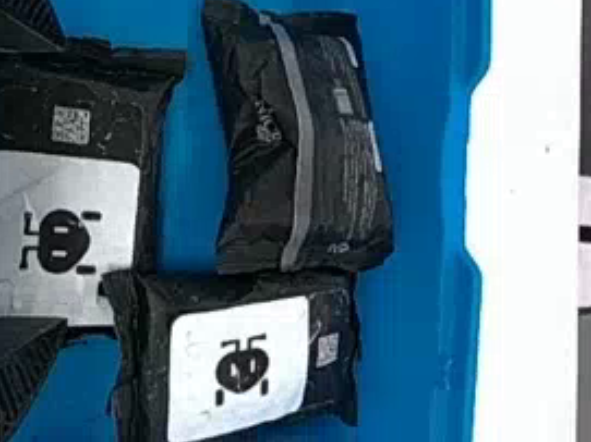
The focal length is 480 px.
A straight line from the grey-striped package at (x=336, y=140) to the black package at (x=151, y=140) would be 83 mm long.
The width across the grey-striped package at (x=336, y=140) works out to 71 mm.
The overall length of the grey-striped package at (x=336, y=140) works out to 131 mm.
